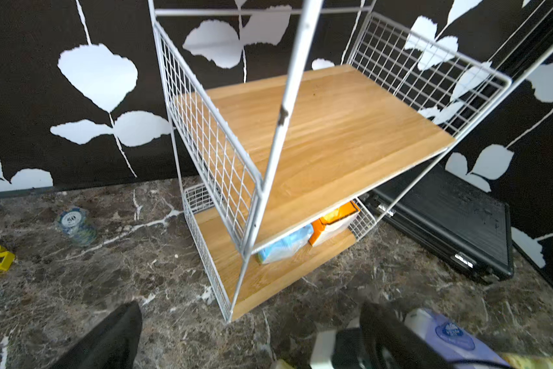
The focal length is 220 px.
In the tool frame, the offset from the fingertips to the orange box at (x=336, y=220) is 142 mm right, 127 mm down and 252 mm forward.
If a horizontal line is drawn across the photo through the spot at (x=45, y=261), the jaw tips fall below it.
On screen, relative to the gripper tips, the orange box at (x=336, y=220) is higher.
